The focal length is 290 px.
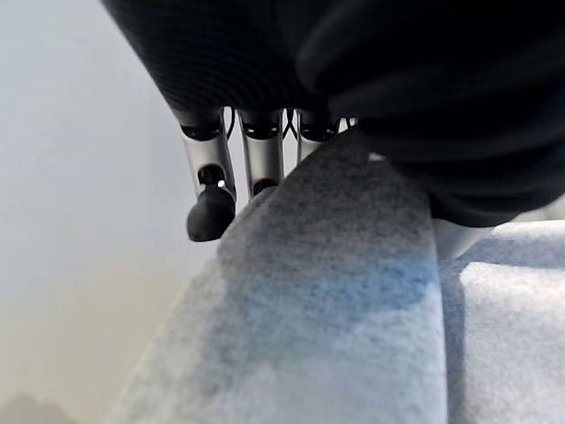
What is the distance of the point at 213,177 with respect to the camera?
0.454ft

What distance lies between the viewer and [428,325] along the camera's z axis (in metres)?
0.072

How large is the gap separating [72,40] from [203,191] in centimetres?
42.5

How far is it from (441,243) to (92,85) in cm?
46.4

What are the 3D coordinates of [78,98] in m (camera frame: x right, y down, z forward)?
(-0.266, -0.147, 0.387)

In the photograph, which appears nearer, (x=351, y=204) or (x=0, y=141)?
(x=351, y=204)

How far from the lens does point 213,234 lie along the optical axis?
13.3 cm

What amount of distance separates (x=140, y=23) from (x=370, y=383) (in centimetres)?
9.4

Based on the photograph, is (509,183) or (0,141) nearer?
(509,183)

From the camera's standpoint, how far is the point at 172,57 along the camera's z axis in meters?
0.073

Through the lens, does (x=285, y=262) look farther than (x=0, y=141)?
No

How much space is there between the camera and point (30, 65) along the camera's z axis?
374mm

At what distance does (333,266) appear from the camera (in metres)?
0.084

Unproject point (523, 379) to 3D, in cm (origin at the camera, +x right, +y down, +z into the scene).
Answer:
(9.7, 6.7, 11.1)

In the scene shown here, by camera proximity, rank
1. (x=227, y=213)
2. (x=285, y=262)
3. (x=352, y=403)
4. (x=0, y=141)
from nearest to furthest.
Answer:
(x=352, y=403), (x=285, y=262), (x=227, y=213), (x=0, y=141)

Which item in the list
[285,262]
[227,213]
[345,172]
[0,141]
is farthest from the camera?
[0,141]

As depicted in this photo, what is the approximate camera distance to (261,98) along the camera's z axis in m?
0.085

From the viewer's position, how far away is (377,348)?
0.068 meters

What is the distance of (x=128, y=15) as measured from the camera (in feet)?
0.210

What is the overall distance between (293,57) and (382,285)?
0.062m

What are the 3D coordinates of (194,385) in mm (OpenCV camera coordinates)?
(-20, 40, 65)

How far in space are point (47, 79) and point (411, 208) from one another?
0.474 m
